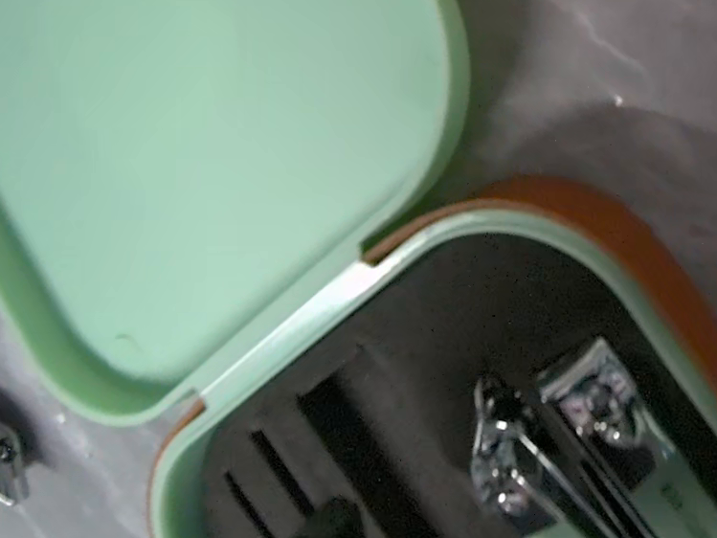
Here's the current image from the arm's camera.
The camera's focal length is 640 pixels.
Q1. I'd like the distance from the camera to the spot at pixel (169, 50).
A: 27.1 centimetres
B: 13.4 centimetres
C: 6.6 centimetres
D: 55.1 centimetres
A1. B

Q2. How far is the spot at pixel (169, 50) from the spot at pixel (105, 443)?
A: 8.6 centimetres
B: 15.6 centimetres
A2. A

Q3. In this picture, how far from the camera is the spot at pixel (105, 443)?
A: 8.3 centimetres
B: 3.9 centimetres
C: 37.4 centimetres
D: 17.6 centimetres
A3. D

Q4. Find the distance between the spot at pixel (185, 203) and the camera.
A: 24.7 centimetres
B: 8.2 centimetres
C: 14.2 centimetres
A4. C

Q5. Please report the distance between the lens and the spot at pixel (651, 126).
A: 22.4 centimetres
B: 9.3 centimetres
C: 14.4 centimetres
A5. B

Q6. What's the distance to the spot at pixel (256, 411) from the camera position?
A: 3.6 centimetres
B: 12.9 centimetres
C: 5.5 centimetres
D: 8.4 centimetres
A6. B

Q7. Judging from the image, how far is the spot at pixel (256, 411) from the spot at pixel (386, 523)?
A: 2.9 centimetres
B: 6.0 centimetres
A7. A

